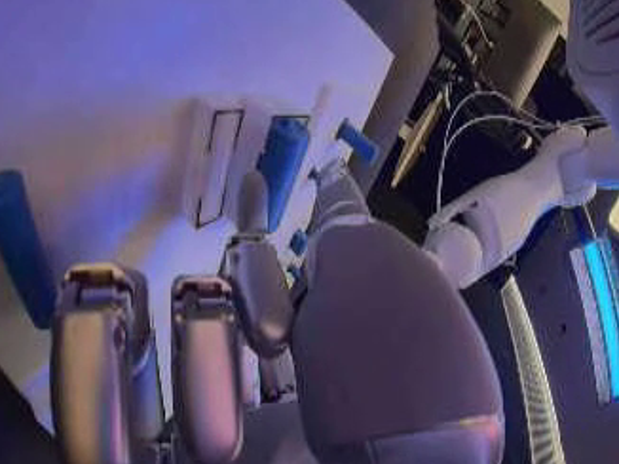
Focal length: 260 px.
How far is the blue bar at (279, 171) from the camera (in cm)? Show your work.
True span ≈ 2.4 cm
Edge pixels: (256, 163), (296, 177)
Span in pixels = √((296 - 256)² + (177 - 163)²) = 42 px
Depth = focal length × true span / span in pixels = 260 × 2.4 / 42 = 14.9 cm
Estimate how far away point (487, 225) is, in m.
0.334
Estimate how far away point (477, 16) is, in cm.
100.4
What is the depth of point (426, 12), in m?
0.289
